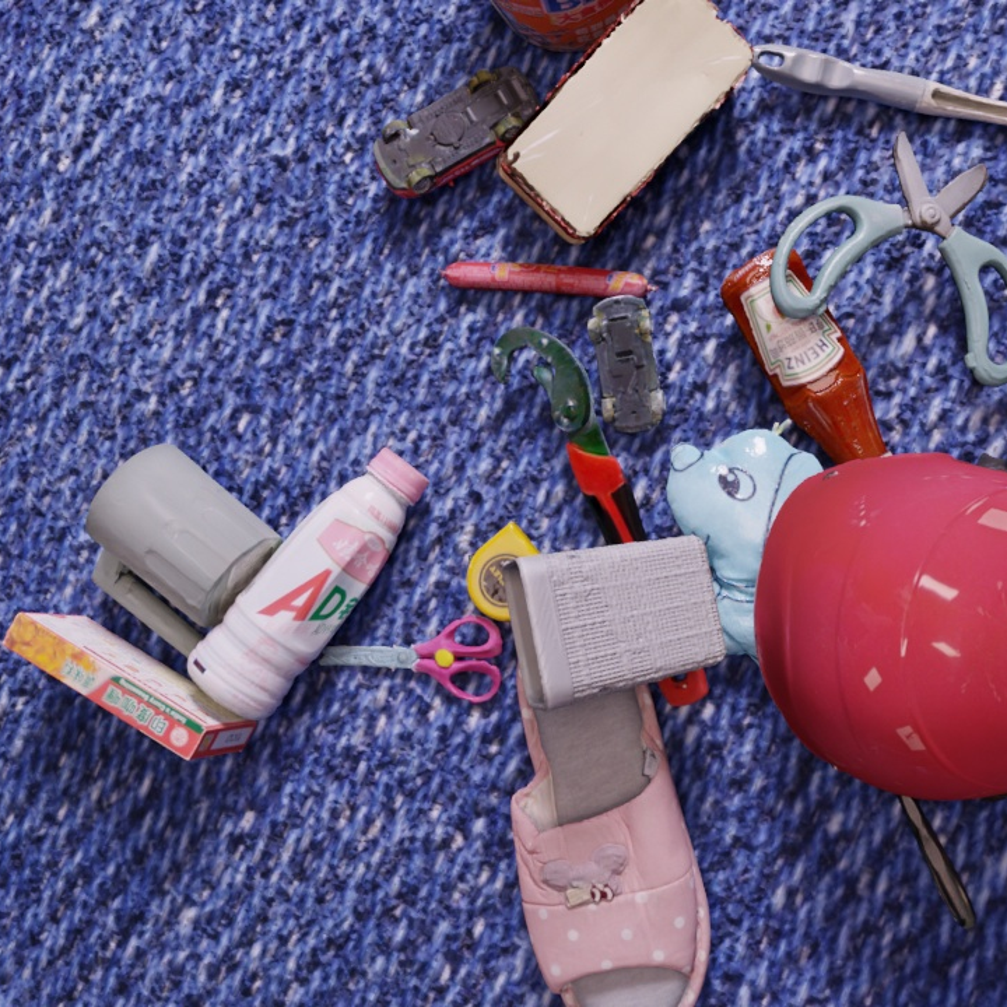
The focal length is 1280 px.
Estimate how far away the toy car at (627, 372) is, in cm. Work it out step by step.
Edge pixels: (613, 296), (637, 432)
True size across the line of sight ≈ 9.2 cm
Size in the image = √((637 − 613)² + (432 − 296)²) = 138 px
Distance = focal length × true size ÷ size in the image = 1280 × 9.2 ÷ 138 = 85.3 cm
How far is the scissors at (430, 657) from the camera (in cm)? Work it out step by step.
Edge pixels: (327, 647), (499, 689)
True size across the line of sight ≈ 12.0 cm
Size in the image = √((499 − 327)² + (689 − 647)²) = 177 px
Distance = focal length × true size ÷ size in the image = 1280 × 12.0 ÷ 177 = 86.8 cm
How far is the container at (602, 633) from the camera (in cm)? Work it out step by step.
Edge pixels: (514, 637), (717, 597)
True size across the line of sight ≈ 12.5 cm
Size in the image = √((717 − 514)² + (637 − 597)²) = 207 px
Distance = focal length × true size ÷ size in the image = 1280 × 12.5 ÷ 207 = 77.3 cm
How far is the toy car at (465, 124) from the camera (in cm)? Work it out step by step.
Edge pixels: (381, 175), (534, 88)
True size across the line of sight ≈ 12.2 cm
Size in the image = √((534 − 381)² + (175 − 88)²) = 176 px
Distance = focal length × true size ÷ size in the image = 1280 × 12.2 ÷ 176 = 88.7 cm
